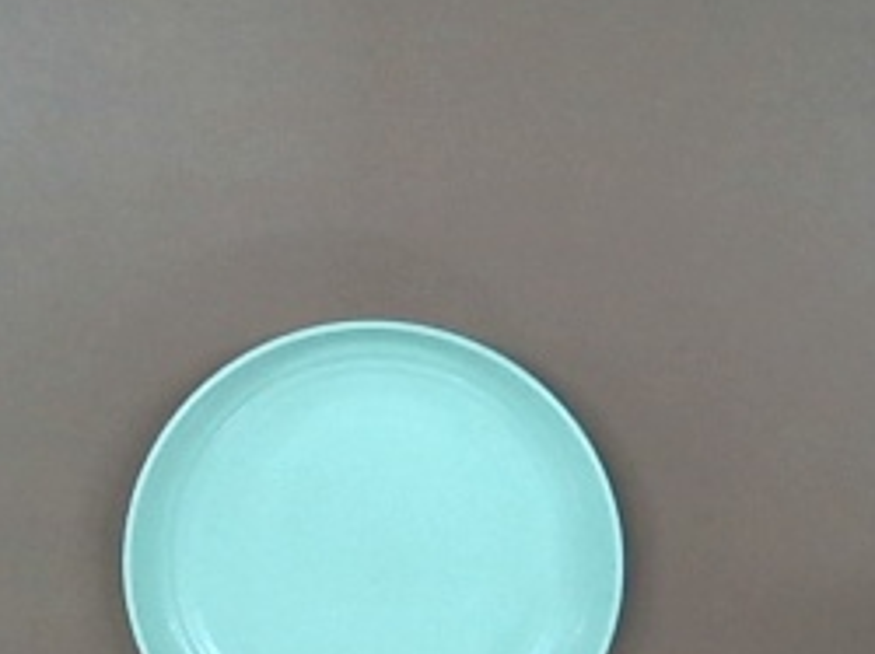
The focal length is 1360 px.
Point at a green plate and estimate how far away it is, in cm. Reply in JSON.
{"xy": [372, 564], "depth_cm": 56.0}
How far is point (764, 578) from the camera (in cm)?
56.4
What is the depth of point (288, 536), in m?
0.557
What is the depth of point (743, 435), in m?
0.556
